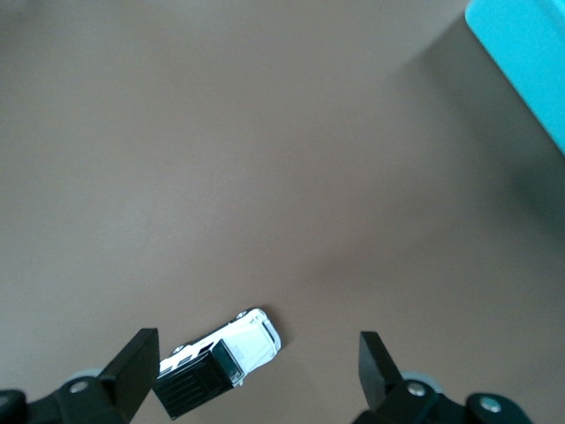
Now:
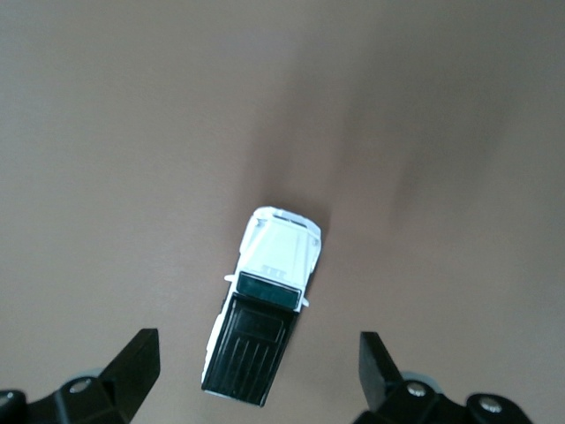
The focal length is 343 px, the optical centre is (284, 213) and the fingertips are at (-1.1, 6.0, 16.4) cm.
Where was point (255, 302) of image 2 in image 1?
[215, 363]
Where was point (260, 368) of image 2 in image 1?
[189, 400]
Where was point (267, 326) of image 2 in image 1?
[212, 381]
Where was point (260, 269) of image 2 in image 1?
[232, 346]
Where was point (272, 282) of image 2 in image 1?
[233, 357]
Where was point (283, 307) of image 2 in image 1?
[227, 378]
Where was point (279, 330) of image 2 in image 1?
[216, 388]
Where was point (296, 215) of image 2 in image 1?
[274, 329]
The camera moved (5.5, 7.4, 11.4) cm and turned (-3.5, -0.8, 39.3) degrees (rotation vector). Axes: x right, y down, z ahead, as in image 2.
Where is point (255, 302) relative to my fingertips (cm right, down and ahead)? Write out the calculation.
Match in image 1: (215, 363)
Lens distortion: small
With the camera's turn undone = (215, 363) rotated by (3.5, 0.8, -39.3) degrees = (322, 348)
Disparity in x = 322 − 255 = 67 px
Pixels from centre = 322 − 284 = 38 px
Depth = (focal length × move right − pixels from centre × move ahead) / disparity = (343 × 5.5 − 38 × 11.4) / 67 = (1886.5 − 433.2) / 67 = 1453.3 / 67 = 21.7 cm
Right of the camera = (x − centre x) × depth / focal length = (255 − 284) × 21.7 / 343 = -1.8 cm
Down from the camera = (y − centre y) × depth / focal length = (302 − 213) × 21.7 / 343 = 5.6 cm
Offset = (right, down, depth) − fingertips = (-1.8, 5.6, 21.7) − (-1.1, 6.0, 16.4) = (-0.7, -0.4, 5.3) cm
Between the fingers? no
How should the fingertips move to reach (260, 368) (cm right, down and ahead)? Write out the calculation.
Match in image 1: (189, 400)
Lens distortion: small
With the camera's turn undone = (189, 400) rotated by (3.5, 0.8, -39.3) degrees = (325, 390)
Disparity in x = 325 − 260 = 65 px
Pixels from centre = 325 − 284 = 41 px
Depth = (focal length × move right − pixels from centre × move ahead) / disparity = (343 × 5.5 − 41 × 11.4) / 65 = (1886.5 − 467.4) / 65 = 1419.1 / 65 = 21.8 cm
Right of the camera = (x − centre x) × depth / focal length = (260 − 284) × 21.8 / 343 = -1.5 cm
Down from the camera = (y − centre y) × depth / focal length = (368 − 213) × 21.8 / 343 = 9.9 cm
Offset = (right, down, depth) − fingertips = (-1.5, 9.9, 21.8) − (-1.1, 6.0, 16.4) = (-0.4, 3.9, 5.4) cm
Between the fingers? no
